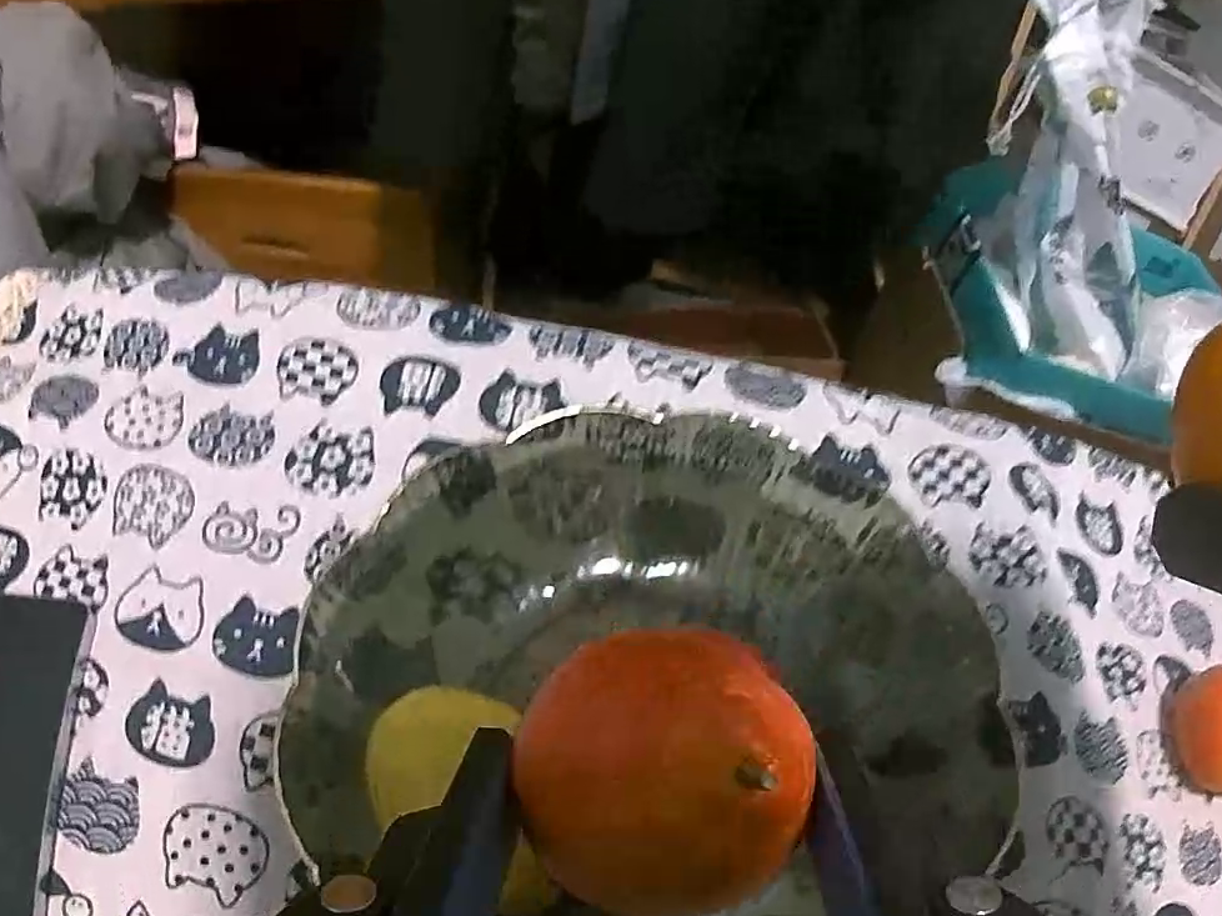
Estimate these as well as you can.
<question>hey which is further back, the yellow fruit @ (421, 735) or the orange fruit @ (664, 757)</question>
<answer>The yellow fruit is farther.</answer>
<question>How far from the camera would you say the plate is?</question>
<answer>0.325 meters, roughly.</answer>
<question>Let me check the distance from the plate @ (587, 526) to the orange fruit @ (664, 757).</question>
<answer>approx 0.235 meters</answer>
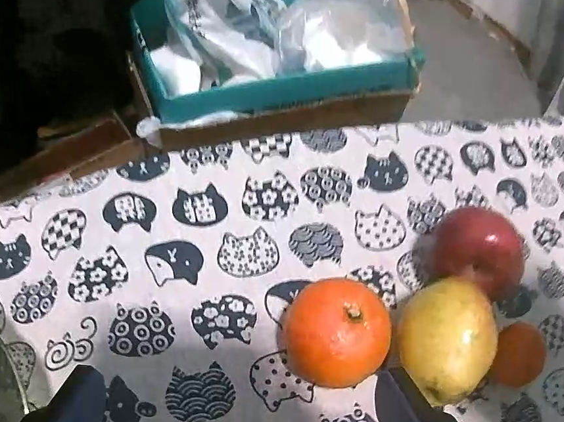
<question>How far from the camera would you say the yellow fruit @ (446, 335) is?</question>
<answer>0.192 meters, roughly.</answer>
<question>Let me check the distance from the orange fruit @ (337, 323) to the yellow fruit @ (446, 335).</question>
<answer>approx 0.061 meters</answer>
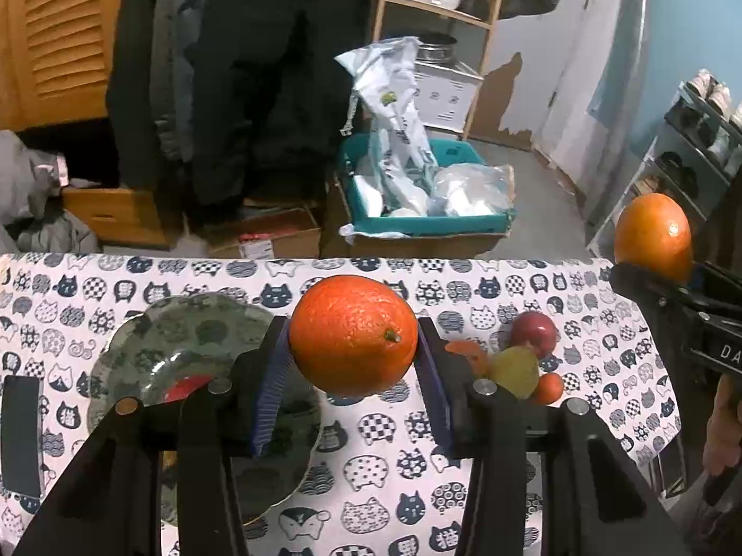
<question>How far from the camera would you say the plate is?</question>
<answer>0.337 meters, roughly.</answer>
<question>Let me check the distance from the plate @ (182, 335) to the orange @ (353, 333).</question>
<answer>approx 0.325 meters</answer>
